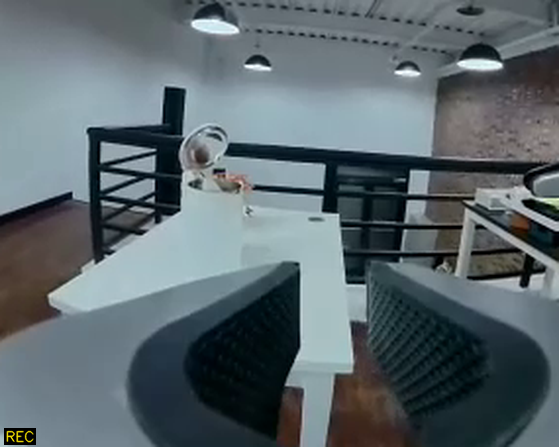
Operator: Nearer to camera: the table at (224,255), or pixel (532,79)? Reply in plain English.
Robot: The table at (224,255) is the nearer one.
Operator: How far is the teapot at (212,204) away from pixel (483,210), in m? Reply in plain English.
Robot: The distance is about 1.36 metres.
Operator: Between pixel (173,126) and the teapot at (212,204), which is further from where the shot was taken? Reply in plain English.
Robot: pixel (173,126)
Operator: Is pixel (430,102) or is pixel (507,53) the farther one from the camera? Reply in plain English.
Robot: It's pixel (430,102).
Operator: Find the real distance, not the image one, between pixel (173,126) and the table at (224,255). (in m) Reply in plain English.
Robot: About 2.29 metres apart.
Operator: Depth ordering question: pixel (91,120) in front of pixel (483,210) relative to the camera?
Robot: no
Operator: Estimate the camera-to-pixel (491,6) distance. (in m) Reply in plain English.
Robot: The camera is 2.20 metres from pixel (491,6).
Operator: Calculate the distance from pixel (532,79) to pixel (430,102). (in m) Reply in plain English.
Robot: ~2.13 metres
